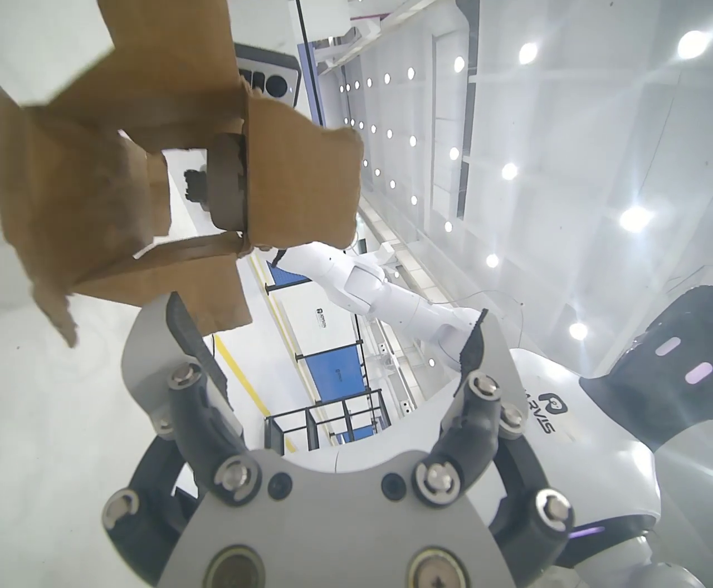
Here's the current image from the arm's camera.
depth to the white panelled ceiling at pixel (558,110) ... 2.91m
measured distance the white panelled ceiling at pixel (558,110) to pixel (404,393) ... 4.94m
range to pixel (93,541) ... 0.20m
